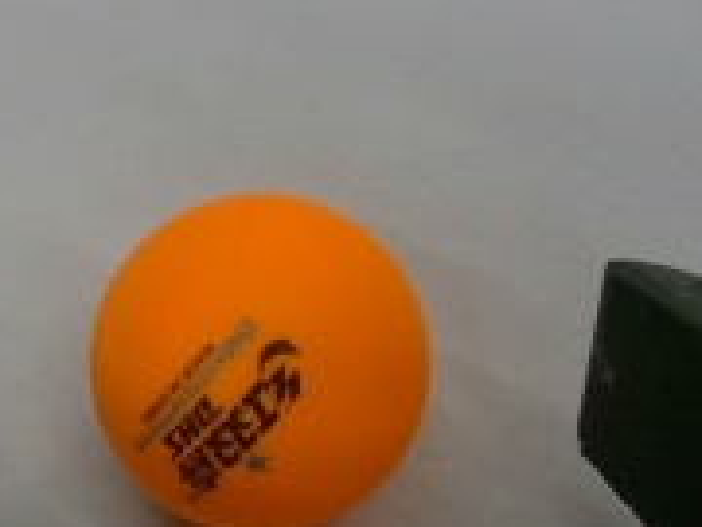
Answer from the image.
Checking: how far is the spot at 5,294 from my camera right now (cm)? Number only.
12

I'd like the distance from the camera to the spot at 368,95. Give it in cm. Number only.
15

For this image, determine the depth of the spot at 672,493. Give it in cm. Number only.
9

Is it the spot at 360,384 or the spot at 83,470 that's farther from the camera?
spot at 83,470

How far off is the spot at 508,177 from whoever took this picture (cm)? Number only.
14

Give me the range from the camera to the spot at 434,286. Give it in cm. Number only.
13

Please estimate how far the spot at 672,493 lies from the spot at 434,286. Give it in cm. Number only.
5

